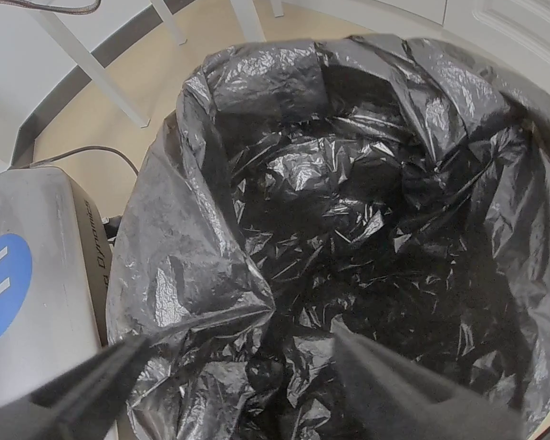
The spot at pixel (x=240, y=57) nearer to the lens than the spot at pixel (x=373, y=29)? Answer yes or no.
Yes.
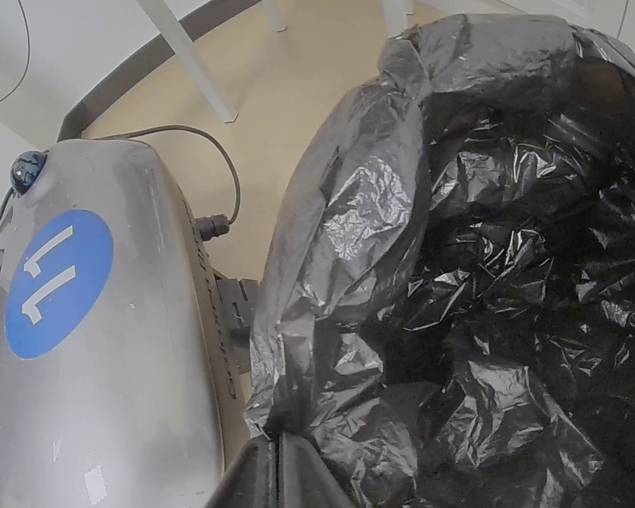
The spot at pixel (x=163, y=309) nearer to the lens than the spot at pixel (x=137, y=220)? Answer yes or no.
Yes.
